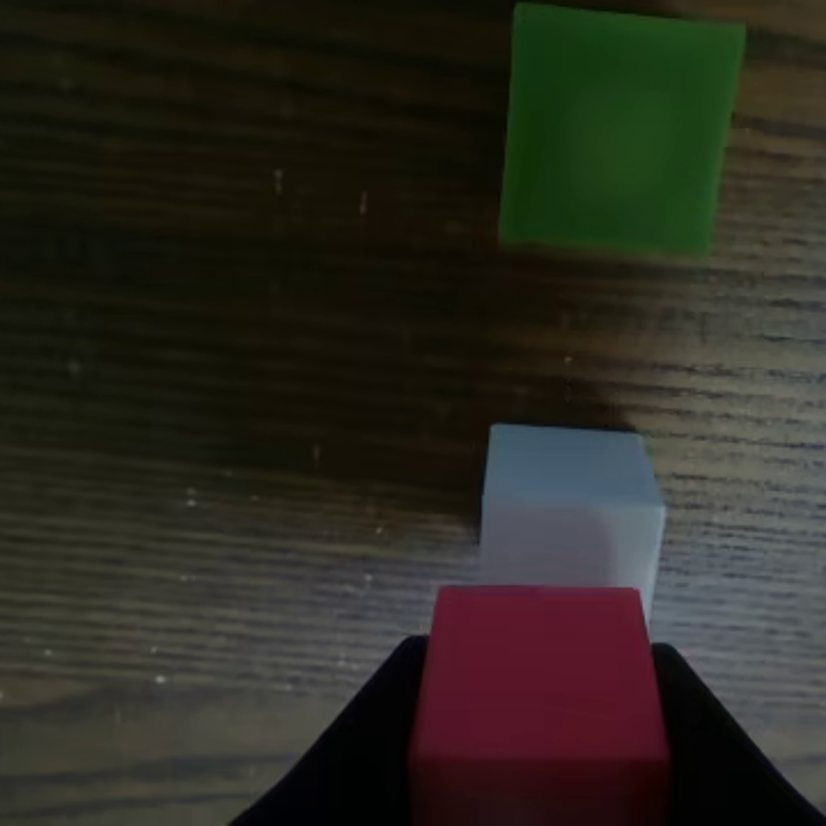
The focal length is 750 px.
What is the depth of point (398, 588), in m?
0.138
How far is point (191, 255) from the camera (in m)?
0.116
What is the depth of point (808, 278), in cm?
11.8
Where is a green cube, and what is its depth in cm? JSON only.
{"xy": [620, 125], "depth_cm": 8.5}
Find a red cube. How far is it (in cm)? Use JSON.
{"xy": [538, 689], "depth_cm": 7.9}
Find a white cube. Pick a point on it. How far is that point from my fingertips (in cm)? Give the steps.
Where the fingertips would meet: at (529, 690), depth: about 9.6 cm
White cube: at (574, 515), depth: about 10.4 cm
Forward = object depth - fingertip depth = 10.4 - 9.6 = 0.8 cm
Right of the fingertips: about 0.6 cm
Down from the fingertips: about -2.2 cm
Straight-line distance = sqrt(forward^2 + right^2 + down^2) = sqrt(0.8^2 + 0.6^2 + (-2.2)^2) = 2.4 cm
